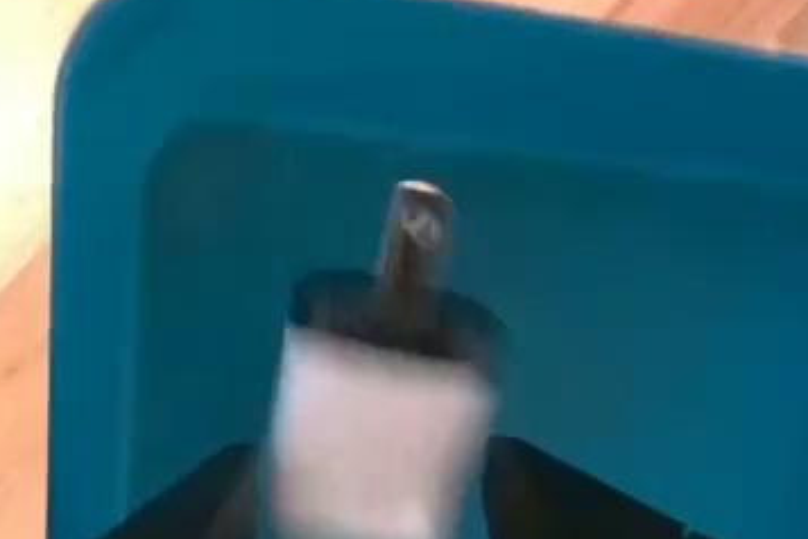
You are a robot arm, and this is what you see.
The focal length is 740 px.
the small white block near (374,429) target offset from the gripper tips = 2 mm left; 11 mm up; 9 mm back
